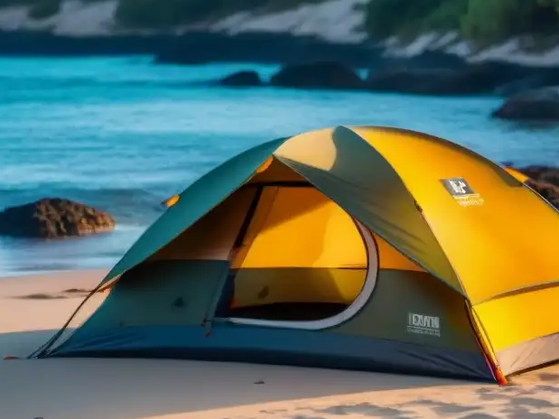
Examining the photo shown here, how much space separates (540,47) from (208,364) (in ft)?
161

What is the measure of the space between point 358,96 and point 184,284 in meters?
46.7

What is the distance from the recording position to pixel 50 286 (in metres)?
12.2

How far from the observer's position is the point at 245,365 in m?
8.24

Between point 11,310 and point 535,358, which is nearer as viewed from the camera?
point 535,358

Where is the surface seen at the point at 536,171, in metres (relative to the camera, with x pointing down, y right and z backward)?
(-0.49, 3.32, -18.50)

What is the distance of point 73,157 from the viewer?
146 ft

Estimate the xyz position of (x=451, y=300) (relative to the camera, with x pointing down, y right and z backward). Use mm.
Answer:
(493, 937, -7821)

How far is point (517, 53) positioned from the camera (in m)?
56.2

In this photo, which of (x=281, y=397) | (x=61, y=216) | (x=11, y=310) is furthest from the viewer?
(x=61, y=216)

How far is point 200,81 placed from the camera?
7485 cm

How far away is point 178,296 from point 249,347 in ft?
1.86

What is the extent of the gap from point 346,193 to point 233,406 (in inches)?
59.3

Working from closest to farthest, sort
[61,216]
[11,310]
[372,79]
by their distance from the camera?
[11,310] < [61,216] < [372,79]

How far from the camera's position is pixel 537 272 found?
810cm

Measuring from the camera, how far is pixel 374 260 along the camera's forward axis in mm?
8097

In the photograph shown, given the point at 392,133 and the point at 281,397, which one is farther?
the point at 392,133

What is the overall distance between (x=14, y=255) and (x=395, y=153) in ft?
27.9

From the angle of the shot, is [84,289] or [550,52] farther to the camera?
[550,52]

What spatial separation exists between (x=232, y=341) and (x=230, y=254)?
2.06ft

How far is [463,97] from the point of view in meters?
49.2

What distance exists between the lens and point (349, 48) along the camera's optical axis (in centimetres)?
7686

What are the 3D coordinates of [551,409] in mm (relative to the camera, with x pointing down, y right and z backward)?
(930, 1263, -6675)
